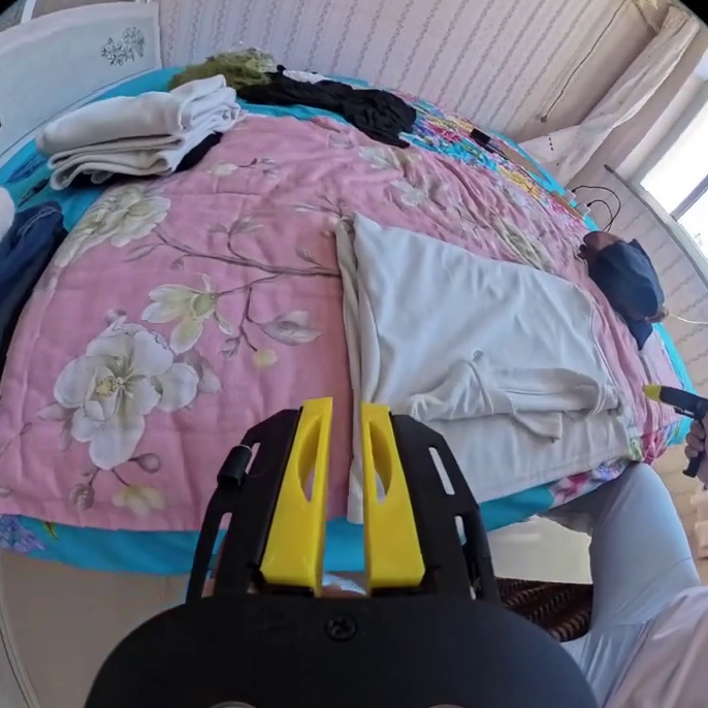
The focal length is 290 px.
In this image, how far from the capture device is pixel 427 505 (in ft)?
0.23

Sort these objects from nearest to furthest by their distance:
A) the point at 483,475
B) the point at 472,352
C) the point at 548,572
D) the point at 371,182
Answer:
the point at 483,475, the point at 472,352, the point at 371,182, the point at 548,572

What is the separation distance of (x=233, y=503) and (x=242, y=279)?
278 millimetres

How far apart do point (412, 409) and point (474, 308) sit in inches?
7.97

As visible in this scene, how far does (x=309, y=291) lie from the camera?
325 millimetres

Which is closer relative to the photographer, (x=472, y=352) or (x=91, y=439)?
(x=91, y=439)

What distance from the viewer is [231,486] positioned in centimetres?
7.4

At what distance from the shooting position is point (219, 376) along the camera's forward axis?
0.24 m

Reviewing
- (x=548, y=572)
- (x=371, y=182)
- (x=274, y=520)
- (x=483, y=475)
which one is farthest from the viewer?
(x=548, y=572)

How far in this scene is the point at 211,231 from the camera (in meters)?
0.33

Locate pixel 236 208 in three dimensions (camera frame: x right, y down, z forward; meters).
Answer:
(-0.165, -0.213, 0.377)

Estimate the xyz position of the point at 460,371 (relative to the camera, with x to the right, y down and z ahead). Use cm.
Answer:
(12.3, 1.7, 32.3)

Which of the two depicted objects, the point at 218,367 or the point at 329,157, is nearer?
the point at 218,367

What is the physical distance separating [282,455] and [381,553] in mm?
43

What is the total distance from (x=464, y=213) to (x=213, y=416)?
64.0 cm

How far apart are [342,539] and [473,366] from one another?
24.1 centimetres

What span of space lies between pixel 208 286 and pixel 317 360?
14.1 centimetres

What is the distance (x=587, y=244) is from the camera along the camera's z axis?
0.74 meters

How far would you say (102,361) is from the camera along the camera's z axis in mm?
213

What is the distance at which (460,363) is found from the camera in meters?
0.33

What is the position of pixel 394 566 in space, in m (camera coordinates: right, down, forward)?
(0.010, 0.049, 0.055)

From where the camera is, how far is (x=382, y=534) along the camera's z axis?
6.3cm

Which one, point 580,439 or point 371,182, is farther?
point 371,182
